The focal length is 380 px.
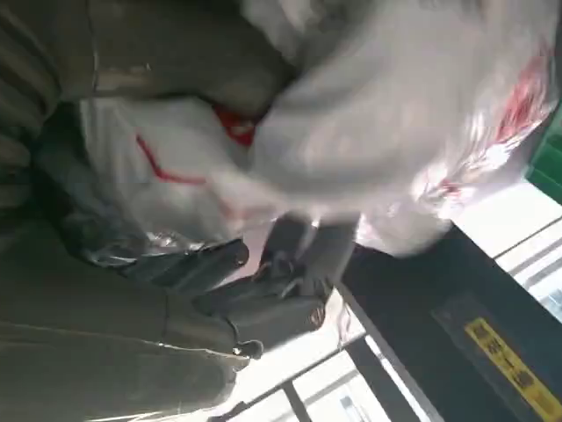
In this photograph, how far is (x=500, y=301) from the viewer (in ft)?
1.180

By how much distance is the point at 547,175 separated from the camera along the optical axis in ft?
1.762

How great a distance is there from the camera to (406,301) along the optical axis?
374 mm

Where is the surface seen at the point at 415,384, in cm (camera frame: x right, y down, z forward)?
(11.9, 15.3, 33.0)

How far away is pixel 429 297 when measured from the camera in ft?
1.224

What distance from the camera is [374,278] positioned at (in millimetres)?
395

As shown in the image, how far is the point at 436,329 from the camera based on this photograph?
0.353m

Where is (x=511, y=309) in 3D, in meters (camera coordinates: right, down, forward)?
(0.219, 0.094, 0.353)

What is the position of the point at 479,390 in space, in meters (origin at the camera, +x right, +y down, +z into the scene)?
(0.168, 0.152, 0.314)

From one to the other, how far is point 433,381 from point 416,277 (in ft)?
0.334

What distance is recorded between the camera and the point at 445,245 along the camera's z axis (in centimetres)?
40.6

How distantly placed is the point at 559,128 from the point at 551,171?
0.215ft

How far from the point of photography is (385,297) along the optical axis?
0.381 m

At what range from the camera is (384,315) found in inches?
14.57
